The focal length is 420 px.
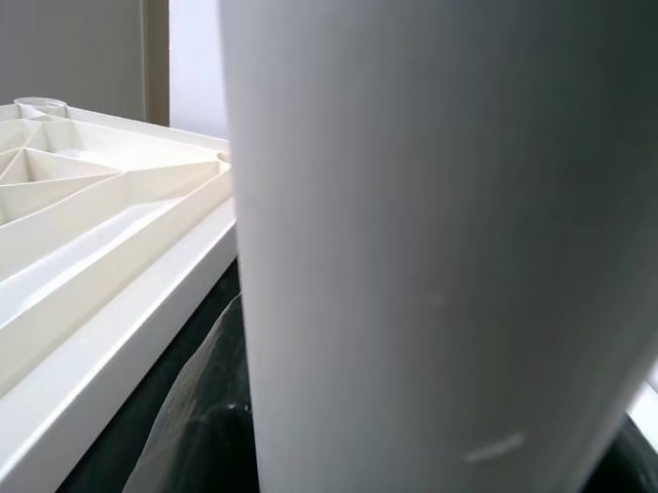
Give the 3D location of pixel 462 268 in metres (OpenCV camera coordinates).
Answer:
(0.016, 0.004, 0.050)

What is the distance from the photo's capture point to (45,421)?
150 mm

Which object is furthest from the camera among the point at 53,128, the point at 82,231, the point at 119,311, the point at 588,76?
the point at 53,128

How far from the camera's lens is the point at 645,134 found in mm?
45

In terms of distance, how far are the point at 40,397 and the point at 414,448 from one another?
0.522ft

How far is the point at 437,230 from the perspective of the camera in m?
0.049

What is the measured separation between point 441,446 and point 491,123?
45mm

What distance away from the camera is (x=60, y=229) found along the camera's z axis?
0.954 feet

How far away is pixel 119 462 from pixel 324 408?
0.439ft

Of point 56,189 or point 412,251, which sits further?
point 56,189

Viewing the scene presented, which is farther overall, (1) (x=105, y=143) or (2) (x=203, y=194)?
(1) (x=105, y=143)

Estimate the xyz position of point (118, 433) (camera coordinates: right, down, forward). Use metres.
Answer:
(-0.083, 0.079, 0.166)

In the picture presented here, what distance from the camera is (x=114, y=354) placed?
18.3cm

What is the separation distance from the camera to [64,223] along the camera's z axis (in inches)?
11.73

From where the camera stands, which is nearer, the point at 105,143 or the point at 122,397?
the point at 122,397

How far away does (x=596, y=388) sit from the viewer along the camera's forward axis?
2.41 inches

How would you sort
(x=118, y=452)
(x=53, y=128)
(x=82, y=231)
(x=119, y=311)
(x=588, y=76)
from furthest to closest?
(x=53, y=128) > (x=82, y=231) > (x=119, y=311) > (x=118, y=452) > (x=588, y=76)

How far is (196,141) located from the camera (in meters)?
0.498

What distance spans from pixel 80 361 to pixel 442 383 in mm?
174

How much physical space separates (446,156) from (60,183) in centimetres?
37.4

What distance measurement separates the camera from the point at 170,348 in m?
0.216

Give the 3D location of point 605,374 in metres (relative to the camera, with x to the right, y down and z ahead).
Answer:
(0.041, 0.020, 0.061)

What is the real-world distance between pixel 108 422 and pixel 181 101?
0.463 m
